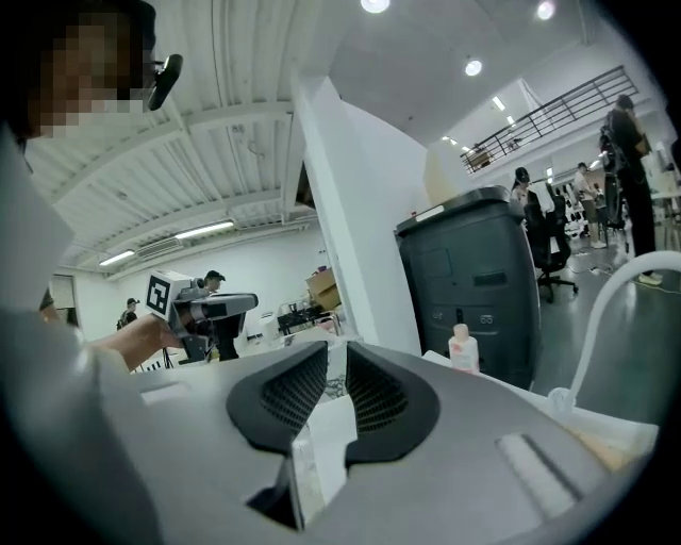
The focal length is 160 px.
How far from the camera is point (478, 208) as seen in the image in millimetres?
451

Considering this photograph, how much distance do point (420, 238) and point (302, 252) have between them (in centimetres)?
373.8

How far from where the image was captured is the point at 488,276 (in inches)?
18.17

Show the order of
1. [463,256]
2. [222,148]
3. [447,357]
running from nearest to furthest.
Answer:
1. [463,256]
2. [447,357]
3. [222,148]

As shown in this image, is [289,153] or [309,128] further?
[289,153]

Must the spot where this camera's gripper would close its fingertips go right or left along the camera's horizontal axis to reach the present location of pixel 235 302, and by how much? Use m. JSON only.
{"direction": "left", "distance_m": 0.153}

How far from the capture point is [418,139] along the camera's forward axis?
4.29 m

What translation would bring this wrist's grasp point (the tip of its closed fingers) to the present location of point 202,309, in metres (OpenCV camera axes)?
(-0.204, 0.013, 0.095)

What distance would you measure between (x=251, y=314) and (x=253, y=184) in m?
2.97

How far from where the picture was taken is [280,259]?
13.134 ft

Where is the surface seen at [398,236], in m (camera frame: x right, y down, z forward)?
(0.327, -0.165, 0.845)

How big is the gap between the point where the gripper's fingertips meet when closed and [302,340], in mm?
1147

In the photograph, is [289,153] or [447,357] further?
[289,153]

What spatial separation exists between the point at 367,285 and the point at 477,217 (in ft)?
1.66

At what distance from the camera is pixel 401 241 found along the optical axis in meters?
0.85

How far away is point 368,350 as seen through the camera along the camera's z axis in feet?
0.31

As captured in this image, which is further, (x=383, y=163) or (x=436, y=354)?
(x=383, y=163)

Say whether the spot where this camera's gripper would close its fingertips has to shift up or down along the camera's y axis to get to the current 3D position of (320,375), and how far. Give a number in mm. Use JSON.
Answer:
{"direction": "down", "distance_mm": 20}

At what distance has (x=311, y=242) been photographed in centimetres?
429.6

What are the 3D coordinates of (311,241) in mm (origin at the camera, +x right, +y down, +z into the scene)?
(-751, -699, 4302)

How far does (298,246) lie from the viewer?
4.18m

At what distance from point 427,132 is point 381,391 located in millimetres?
6766

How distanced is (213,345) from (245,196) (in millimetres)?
3081

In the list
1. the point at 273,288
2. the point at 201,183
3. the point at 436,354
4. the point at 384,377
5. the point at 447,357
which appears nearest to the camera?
the point at 384,377

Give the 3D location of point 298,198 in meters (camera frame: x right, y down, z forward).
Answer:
(-0.823, -1.393, 3.088)

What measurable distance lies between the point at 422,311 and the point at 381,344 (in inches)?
11.44

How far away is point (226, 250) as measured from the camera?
3.63 metres
